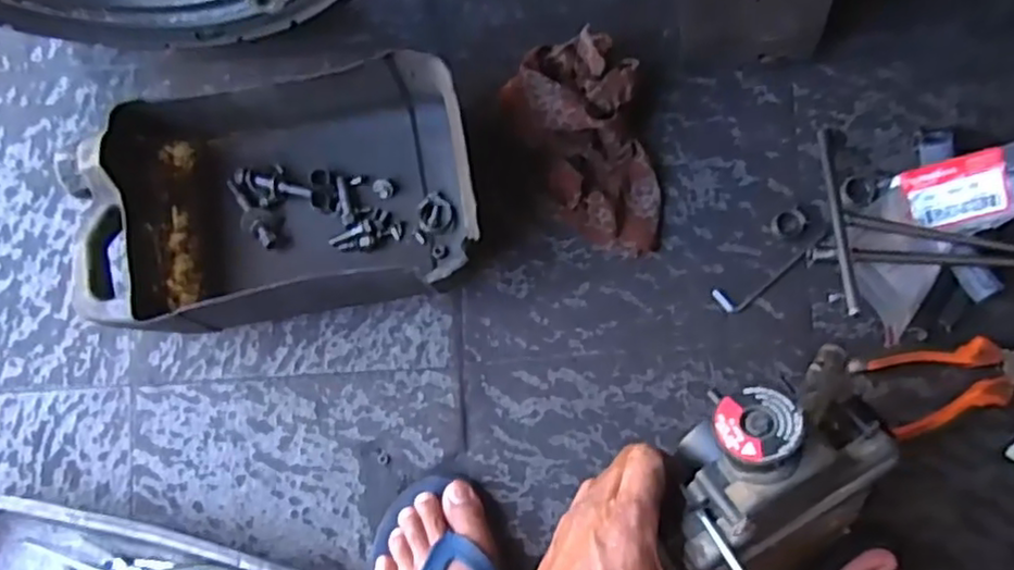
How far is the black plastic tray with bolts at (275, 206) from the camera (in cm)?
59.8
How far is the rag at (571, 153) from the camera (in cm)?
60.5
